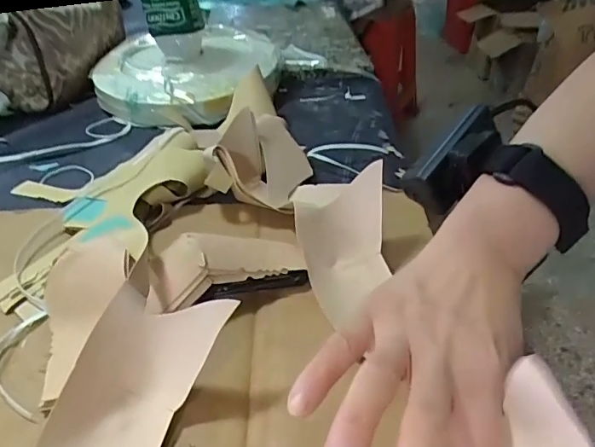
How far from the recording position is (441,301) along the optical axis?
234 mm

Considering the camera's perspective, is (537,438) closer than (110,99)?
Yes

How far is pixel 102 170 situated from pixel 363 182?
28.4 cm

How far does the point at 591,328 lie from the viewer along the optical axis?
1.252m

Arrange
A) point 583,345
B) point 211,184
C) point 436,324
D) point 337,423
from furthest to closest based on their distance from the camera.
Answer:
point 583,345
point 211,184
point 436,324
point 337,423

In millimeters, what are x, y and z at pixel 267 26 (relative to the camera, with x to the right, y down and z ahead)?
(-53, -347, 871)

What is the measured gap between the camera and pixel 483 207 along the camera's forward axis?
0.876ft

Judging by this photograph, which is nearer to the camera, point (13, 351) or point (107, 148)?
point (13, 351)

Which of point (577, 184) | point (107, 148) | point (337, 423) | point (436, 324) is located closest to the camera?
point (337, 423)

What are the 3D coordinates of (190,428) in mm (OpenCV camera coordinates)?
(-61, 117, 281)

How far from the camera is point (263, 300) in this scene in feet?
1.175

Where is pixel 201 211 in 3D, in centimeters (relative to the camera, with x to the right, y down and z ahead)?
(-8.6, -1.0, 44.4)

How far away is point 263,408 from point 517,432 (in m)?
0.146

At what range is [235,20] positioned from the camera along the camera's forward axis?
3.028ft

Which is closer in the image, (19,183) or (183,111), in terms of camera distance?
(19,183)

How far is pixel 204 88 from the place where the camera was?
572mm

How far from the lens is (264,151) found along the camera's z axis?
18.54 inches

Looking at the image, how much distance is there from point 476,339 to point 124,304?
19.7cm

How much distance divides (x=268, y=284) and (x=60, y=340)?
0.144 metres

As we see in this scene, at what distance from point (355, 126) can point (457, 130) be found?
0.283m

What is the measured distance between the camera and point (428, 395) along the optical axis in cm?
19.2

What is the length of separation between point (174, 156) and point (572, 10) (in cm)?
195.3

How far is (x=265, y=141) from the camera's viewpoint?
470 mm
